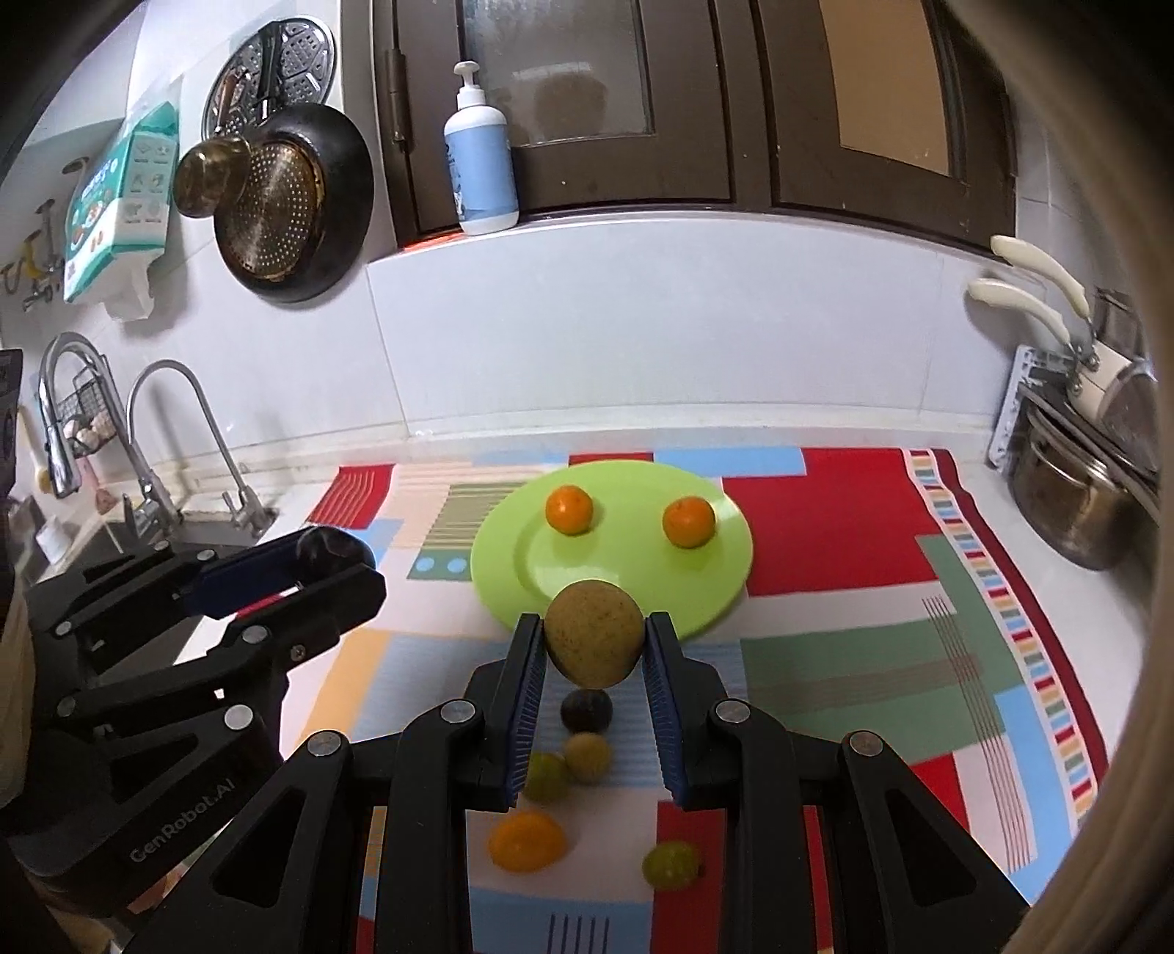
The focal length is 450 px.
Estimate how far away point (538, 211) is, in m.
0.39
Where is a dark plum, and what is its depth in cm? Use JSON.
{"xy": [585, 710], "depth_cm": 23.1}
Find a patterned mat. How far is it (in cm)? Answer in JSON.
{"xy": [844, 646], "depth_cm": 26.4}
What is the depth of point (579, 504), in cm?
36.6
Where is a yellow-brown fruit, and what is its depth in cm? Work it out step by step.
Location: (595, 633)
Edge pixels: (556, 595), (632, 671)
Apparent size = √((632 − 556)² + (671 − 595)²) = 107 px
Actual size ≈ 2.7 cm
Depth = focal length × actual size ÷ apparent size = 450 × 2.7 ÷ 107 = 11.4 cm
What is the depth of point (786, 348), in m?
0.39
